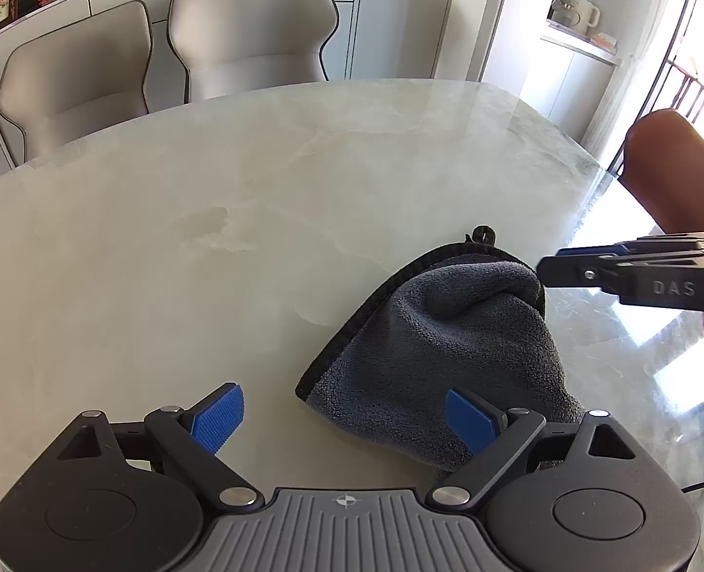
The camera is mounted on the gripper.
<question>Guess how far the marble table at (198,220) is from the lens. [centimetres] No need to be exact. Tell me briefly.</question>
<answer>Somewhere near 27 centimeters.</answer>
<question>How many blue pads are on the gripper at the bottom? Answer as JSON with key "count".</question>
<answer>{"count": 2}</answer>
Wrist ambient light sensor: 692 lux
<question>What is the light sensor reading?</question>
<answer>692 lux</answer>
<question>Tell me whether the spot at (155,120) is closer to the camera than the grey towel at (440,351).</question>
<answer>no</answer>
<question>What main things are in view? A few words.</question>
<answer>Towel, table, chairs, robot grippers, cabinets</answer>
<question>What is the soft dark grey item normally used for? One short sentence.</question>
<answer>It is used for wiping or drying things.</answer>
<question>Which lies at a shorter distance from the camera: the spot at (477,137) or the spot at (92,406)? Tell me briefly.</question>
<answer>The closer one is the spot at (92,406).</answer>
